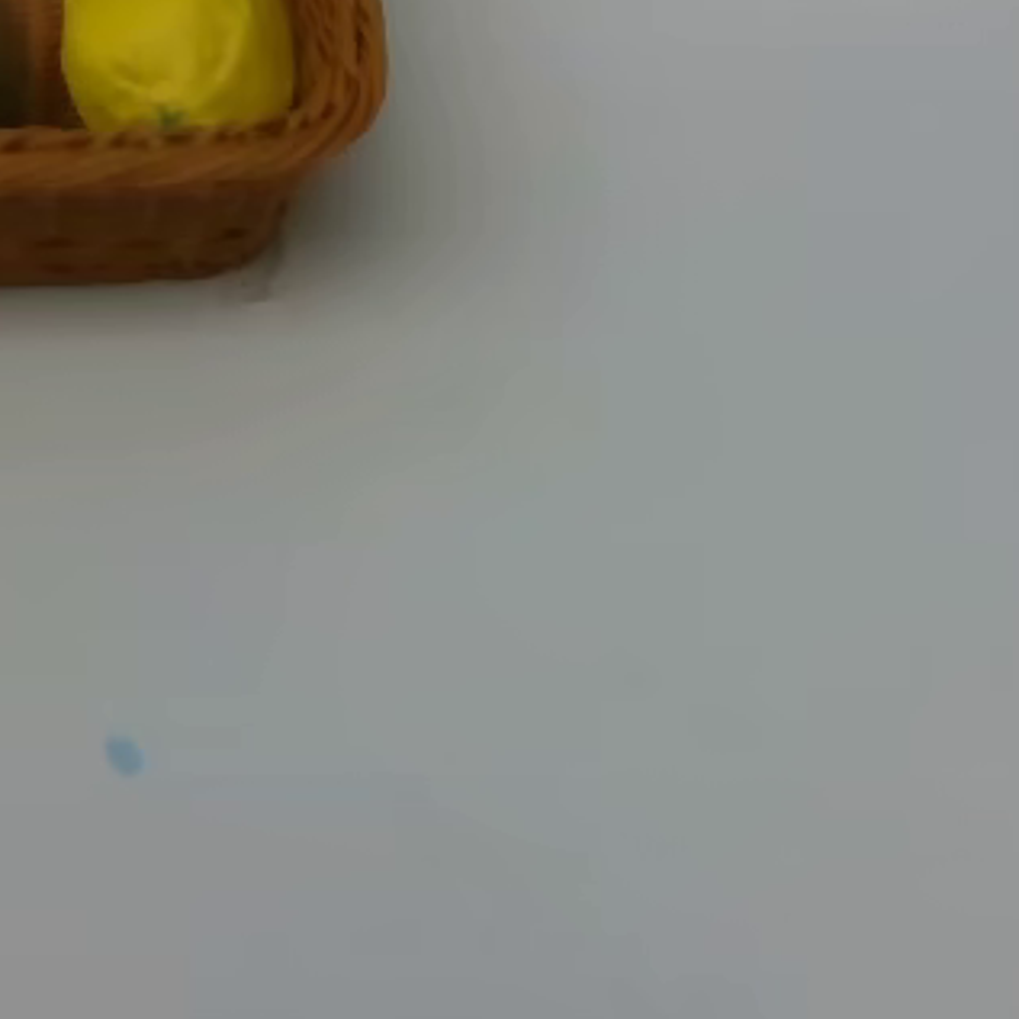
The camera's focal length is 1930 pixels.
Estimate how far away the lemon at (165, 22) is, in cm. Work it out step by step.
Actual size ≈ 5.5 cm
Edges: (64, 26), (286, 19)
Size in the image = sqrt((286 - 64)^2 + (26 - 19)^2) = 222 px
Depth = focal length * actual size / size in the image = 1930 * 5.5 / 222 = 47.8 cm
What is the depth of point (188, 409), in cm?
46.6
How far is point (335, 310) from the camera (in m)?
0.491
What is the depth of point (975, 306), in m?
0.495
